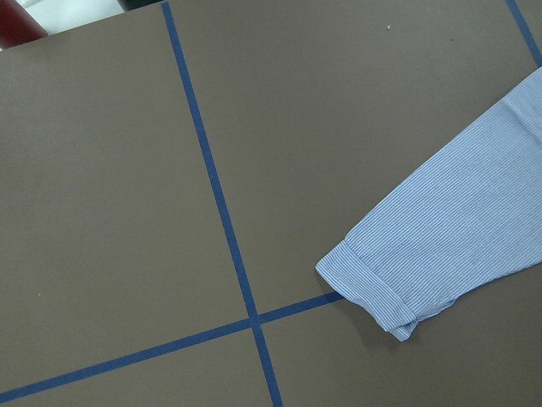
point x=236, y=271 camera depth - 433 mm.
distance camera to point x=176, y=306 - 429 mm.
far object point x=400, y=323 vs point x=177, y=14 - Point x=177, y=14.
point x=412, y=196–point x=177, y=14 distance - 356 mm.
